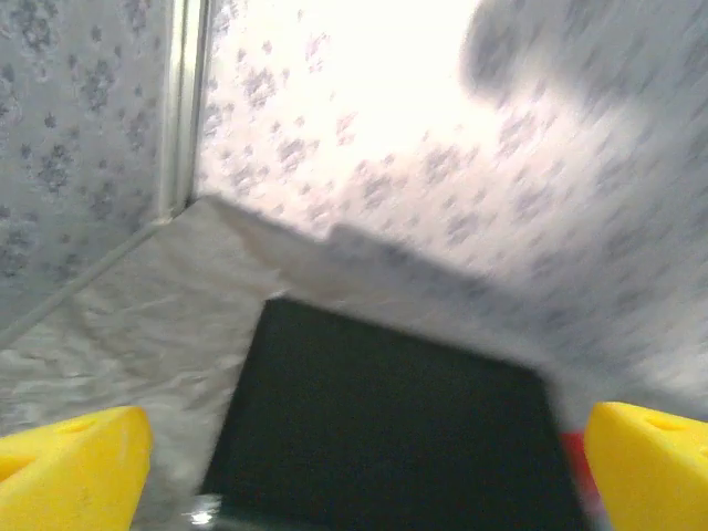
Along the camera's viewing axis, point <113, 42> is 15.8 inches out.
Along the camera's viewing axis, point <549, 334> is 23.3 inches out.
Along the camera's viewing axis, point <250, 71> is 19.8 inches out.
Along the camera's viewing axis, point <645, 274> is 20.4 inches out.
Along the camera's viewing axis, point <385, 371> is 14.6 inches out.
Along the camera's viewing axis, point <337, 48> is 18.3 inches out.
